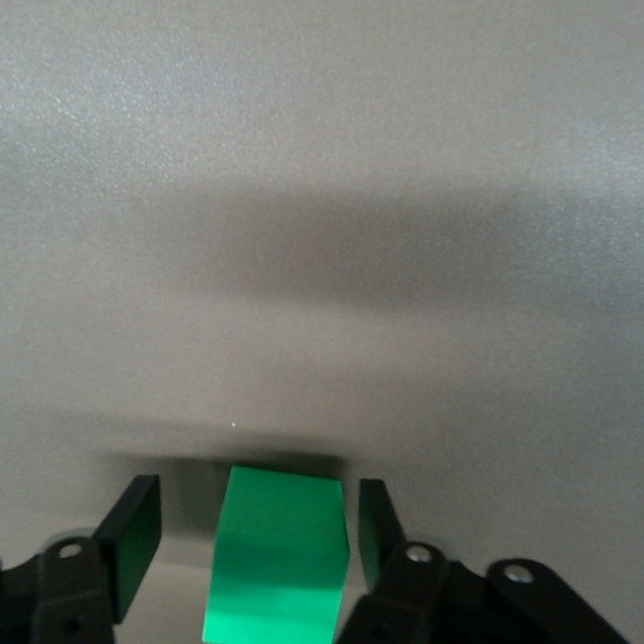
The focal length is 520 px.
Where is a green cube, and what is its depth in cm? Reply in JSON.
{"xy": [275, 549], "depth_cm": 12.6}
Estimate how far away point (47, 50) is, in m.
0.131
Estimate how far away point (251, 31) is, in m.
0.128
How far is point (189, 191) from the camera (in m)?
0.139
